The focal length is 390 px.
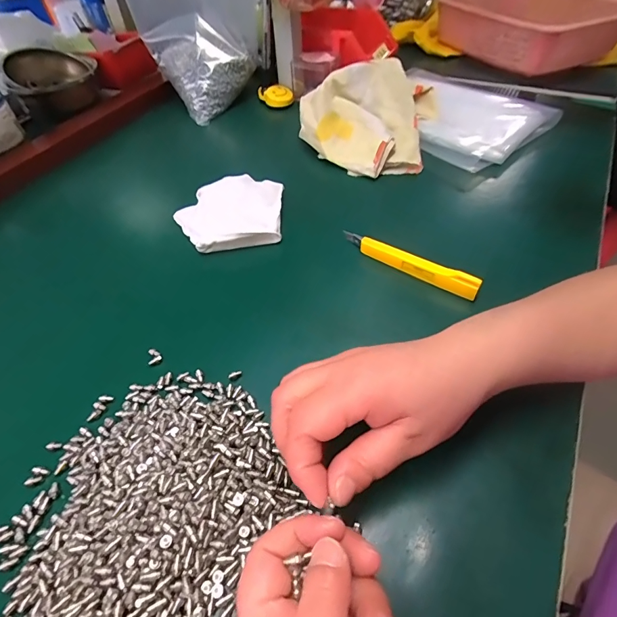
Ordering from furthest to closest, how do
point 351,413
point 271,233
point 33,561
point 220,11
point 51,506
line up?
1. point 220,11
2. point 271,233
3. point 51,506
4. point 33,561
5. point 351,413

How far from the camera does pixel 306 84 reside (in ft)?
2.050

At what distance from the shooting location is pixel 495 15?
0.596m

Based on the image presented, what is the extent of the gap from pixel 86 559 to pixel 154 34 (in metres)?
0.649

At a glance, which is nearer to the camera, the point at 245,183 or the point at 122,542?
the point at 122,542

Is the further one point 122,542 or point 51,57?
point 51,57

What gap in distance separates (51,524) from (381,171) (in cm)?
44.8

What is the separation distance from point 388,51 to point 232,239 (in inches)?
19.18

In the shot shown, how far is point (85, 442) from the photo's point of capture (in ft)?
0.870

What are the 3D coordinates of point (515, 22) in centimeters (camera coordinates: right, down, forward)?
(30.8, -42.5, 57.6)

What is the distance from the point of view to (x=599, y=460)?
0.500 meters

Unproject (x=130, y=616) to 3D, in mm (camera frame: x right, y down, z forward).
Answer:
(-90, 157, 197)

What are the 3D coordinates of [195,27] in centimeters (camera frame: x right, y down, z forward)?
(-16.0, -39.7, 54.7)

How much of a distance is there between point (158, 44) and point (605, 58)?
68.9 cm

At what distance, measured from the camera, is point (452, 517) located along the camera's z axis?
22.7 centimetres

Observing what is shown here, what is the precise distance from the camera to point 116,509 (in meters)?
0.228

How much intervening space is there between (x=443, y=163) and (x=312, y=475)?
0.405 meters

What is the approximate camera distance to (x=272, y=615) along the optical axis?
166 millimetres

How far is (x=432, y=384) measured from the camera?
20.8 cm

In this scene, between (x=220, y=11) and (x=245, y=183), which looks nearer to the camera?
(x=245, y=183)

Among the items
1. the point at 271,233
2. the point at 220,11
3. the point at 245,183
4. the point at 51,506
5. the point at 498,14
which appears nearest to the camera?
the point at 51,506

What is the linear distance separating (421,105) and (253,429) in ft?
1.535

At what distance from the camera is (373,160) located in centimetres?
45.2
